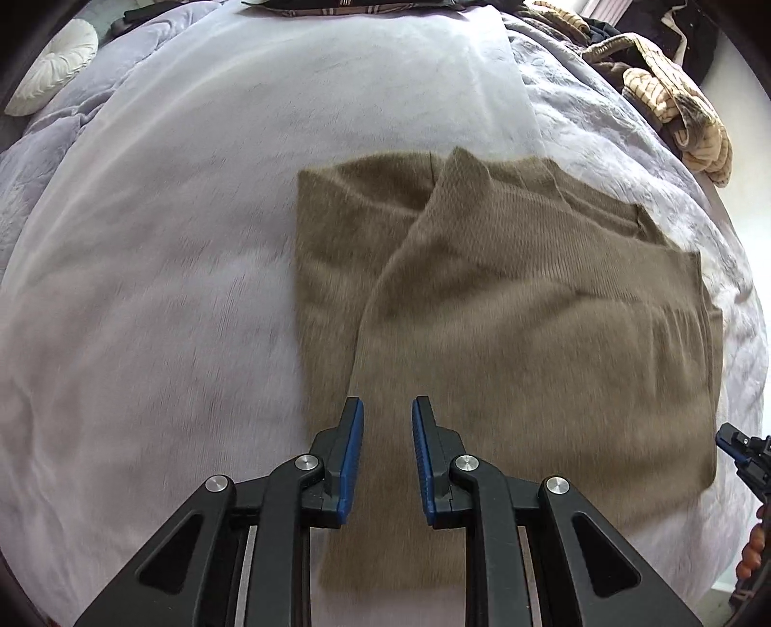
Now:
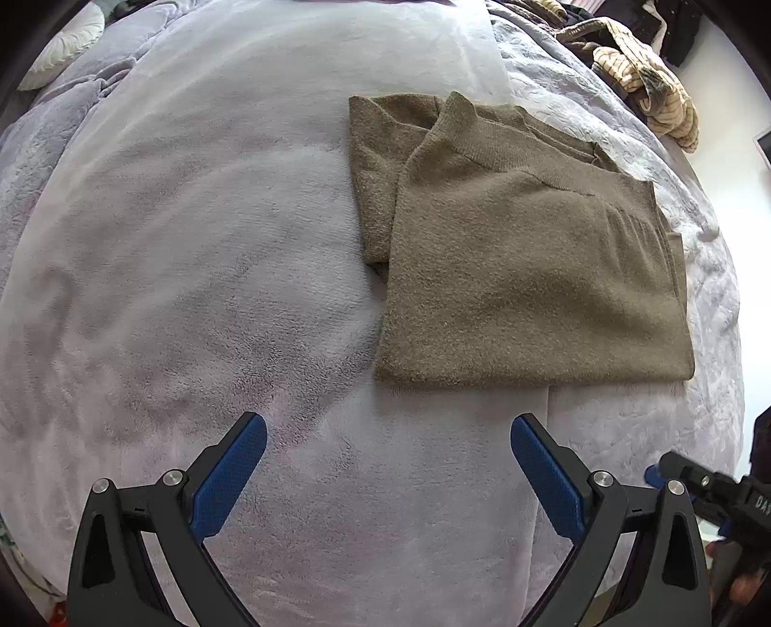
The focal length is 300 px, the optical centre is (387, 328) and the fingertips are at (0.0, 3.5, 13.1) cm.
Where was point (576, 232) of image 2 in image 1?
[612, 374]
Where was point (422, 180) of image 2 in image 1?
[398, 311]
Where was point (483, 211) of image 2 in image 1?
[485, 365]
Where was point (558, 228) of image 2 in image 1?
[589, 374]
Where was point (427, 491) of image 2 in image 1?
out of view
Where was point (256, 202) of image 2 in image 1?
[175, 356]
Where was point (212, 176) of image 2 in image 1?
[132, 306]
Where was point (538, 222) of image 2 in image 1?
[563, 369]
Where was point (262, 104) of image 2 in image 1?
[191, 186]
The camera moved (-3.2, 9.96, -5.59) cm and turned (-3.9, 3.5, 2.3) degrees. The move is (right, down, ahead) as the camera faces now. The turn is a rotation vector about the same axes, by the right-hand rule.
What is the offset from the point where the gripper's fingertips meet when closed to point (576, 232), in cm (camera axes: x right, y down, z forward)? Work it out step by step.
Same point in image 1: (612, 374)
Lens distortion: too large to triangulate
Depth ≈ 22.7 cm
Right of the camera ≈ 17.6 cm
Down from the camera ≈ -9.0 cm
Offset = (right, down, depth) - fingertips = (17.6, -9.0, 22.7) - (0.0, 3.5, 13.1) = (17.6, -12.5, 9.6) cm
If I closed now, would that point be between the fingertips? no
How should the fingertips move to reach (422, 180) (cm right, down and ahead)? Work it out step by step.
Same point in image 1: (398, 311)
Lens distortion: too large to triangulate
Depth ≈ 21.3 cm
Right of the camera ≈ 2.7 cm
Down from the camera ≈ -11.7 cm
Offset = (right, down, depth) - fingertips = (2.7, -11.7, 21.3) - (0.0, 3.5, 13.1) = (2.7, -15.2, 8.2) cm
If I closed now, would that point be between the fingertips? no
